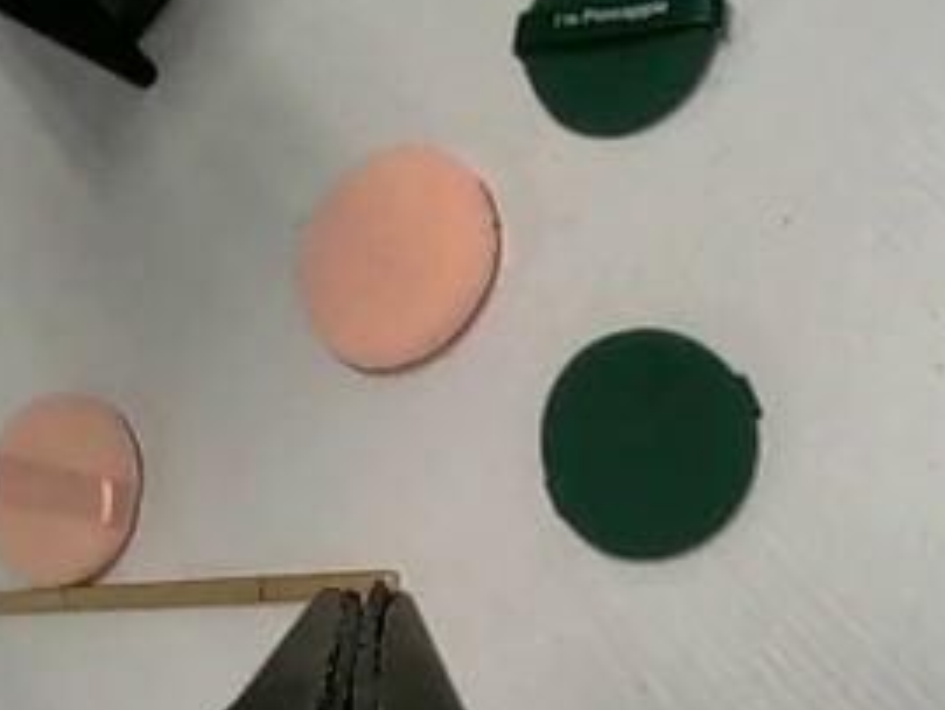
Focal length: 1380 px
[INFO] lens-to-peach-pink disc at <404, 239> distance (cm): 36.1
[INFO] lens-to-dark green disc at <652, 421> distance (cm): 31.7
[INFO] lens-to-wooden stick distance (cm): 38.2
